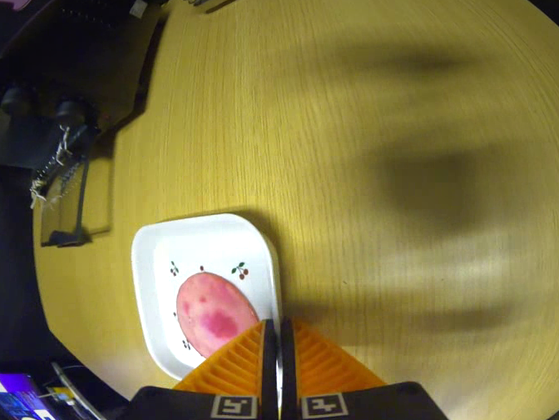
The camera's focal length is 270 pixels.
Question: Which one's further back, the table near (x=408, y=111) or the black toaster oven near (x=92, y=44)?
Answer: the black toaster oven

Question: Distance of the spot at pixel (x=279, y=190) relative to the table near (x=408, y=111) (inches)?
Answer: 3.9 in

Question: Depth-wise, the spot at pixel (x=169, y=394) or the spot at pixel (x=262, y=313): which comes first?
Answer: the spot at pixel (x=169, y=394)

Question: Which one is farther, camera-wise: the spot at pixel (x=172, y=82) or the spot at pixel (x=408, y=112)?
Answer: the spot at pixel (x=172, y=82)

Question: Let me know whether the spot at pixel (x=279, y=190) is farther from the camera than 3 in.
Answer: yep

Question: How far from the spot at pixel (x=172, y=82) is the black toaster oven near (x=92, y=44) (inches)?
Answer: 4.7 in

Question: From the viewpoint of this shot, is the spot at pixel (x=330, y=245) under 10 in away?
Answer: yep

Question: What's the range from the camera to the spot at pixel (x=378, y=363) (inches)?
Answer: 5.4 in

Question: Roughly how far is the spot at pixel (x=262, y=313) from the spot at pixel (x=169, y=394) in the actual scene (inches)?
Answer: 4.3 in

